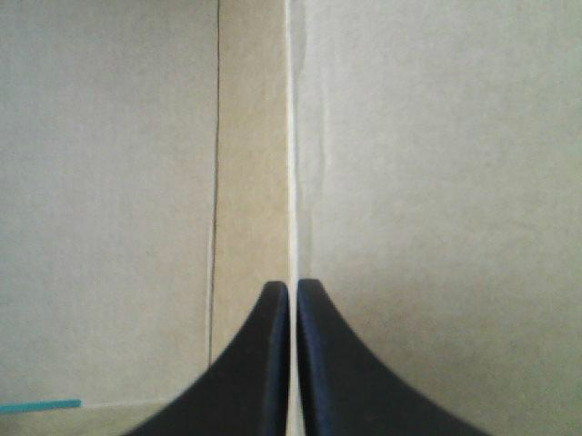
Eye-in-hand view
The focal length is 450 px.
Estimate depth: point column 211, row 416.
2.4 inches

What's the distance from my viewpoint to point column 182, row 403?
2.6 inches

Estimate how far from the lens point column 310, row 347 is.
3.3 inches

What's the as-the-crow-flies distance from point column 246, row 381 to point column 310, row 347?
0.6 inches

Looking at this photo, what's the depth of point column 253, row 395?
2.7 inches

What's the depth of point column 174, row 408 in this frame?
2.6 inches

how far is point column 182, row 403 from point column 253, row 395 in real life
0.4 inches

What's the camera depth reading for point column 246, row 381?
2.9 inches

